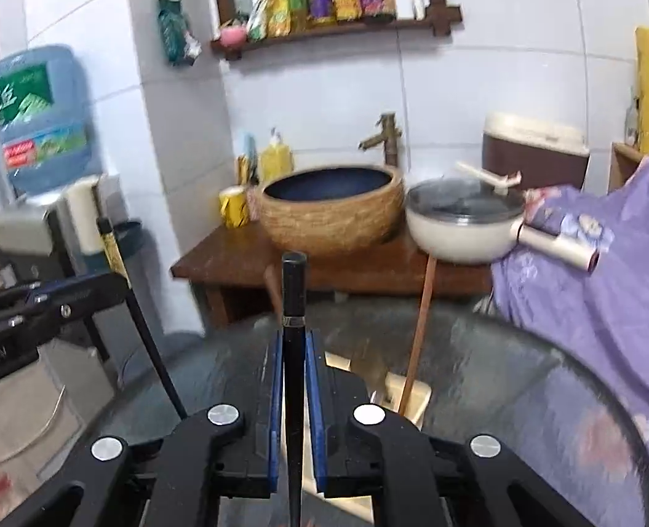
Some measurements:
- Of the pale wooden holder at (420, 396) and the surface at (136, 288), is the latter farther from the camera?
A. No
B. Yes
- B. Yes
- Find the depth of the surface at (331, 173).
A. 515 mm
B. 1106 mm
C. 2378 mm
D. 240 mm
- B. 1106 mm
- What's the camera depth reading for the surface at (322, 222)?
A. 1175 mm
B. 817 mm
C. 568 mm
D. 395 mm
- B. 817 mm
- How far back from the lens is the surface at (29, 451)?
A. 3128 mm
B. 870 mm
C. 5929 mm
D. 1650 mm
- B. 870 mm
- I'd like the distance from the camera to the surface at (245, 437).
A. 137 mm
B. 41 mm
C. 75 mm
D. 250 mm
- C. 75 mm
